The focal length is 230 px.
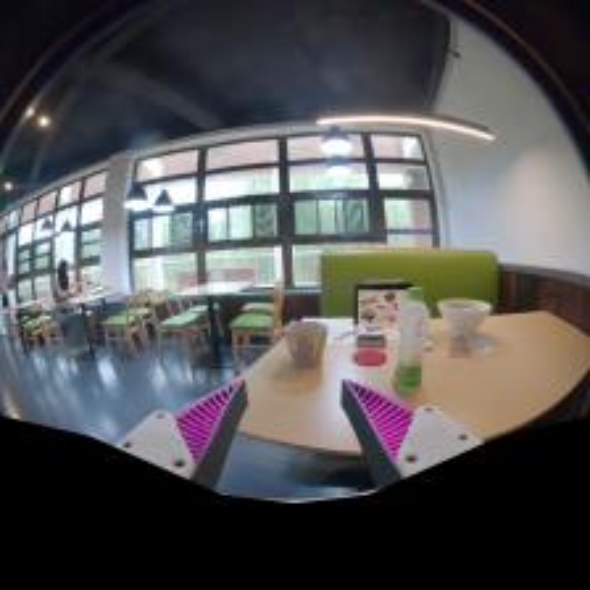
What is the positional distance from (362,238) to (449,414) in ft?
10.43

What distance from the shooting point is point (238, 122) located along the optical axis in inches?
112.30

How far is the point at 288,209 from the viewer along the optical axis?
3233 mm

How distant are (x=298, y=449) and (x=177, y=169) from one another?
13.886 ft

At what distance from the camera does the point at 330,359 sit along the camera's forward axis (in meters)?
0.56

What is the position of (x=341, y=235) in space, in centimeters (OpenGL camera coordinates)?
(66.1, 84.4, -322.2)

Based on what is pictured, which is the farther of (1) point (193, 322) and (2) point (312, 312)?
(2) point (312, 312)

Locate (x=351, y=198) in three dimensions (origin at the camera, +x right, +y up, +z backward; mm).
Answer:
(827, 1400, -3123)

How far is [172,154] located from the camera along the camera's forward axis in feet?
10.02

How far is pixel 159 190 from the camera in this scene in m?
3.19

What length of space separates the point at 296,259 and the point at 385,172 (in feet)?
6.43

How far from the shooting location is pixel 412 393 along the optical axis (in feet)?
1.16

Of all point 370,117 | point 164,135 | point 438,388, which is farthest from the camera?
point 164,135

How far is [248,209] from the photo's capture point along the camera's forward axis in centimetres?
329.1

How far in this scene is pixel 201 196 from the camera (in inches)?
127.68

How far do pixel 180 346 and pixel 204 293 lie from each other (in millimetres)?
1232

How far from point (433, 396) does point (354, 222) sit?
3.16 meters

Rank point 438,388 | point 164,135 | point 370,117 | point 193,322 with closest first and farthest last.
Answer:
point 438,388 → point 370,117 → point 193,322 → point 164,135

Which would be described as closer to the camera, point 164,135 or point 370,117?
point 370,117

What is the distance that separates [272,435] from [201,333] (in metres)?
2.42

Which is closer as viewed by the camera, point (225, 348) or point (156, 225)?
point (225, 348)

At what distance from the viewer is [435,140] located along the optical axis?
2277mm

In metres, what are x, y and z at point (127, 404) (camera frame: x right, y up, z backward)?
(-1.394, -0.917, -1.348)
